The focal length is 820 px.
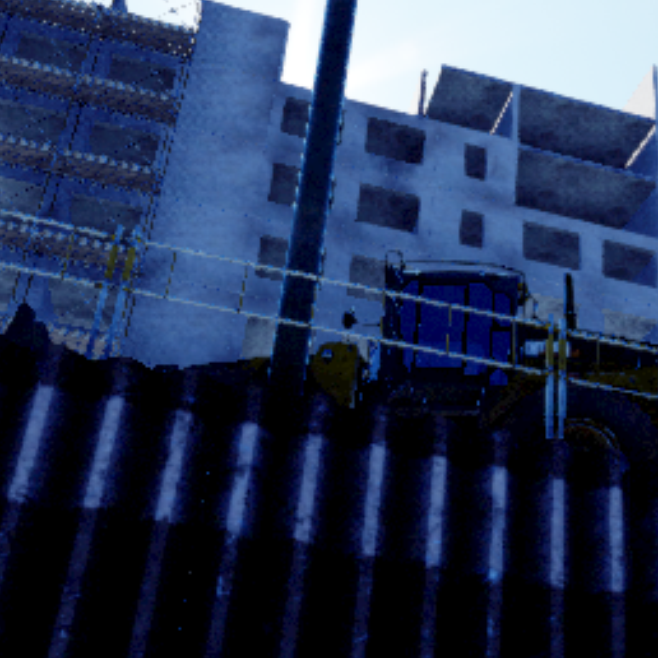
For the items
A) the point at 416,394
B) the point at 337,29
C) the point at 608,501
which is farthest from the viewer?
the point at 416,394

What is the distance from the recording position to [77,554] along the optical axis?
17.9 ft

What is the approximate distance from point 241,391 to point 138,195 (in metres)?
31.5

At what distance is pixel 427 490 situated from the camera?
6184 mm

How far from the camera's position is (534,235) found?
4174cm

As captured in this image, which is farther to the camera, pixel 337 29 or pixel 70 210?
pixel 70 210

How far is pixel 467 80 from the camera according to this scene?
147 feet

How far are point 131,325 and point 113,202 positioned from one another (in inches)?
236

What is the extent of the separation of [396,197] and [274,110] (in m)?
6.89

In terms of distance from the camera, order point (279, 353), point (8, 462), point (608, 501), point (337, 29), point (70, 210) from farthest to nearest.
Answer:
point (70, 210) > point (337, 29) > point (279, 353) > point (608, 501) > point (8, 462)

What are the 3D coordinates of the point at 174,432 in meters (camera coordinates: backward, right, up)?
(-6.04, -1.13, -0.80)

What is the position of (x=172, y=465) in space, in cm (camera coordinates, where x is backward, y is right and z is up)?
(-590, -113, -102)

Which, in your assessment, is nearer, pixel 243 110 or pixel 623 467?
pixel 623 467

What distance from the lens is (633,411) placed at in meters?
9.33

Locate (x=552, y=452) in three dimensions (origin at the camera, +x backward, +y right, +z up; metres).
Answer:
(-6.54, 1.83, -1.03)

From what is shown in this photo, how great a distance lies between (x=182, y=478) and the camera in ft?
19.3

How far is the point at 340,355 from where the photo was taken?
36.3 feet

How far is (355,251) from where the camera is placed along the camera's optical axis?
37422 mm

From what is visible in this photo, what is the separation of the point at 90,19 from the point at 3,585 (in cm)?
3867

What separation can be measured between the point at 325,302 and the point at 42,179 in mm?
12802

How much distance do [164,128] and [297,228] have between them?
32087 millimetres

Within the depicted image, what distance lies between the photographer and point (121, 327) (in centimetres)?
3136

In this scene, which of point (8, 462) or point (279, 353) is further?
point (279, 353)
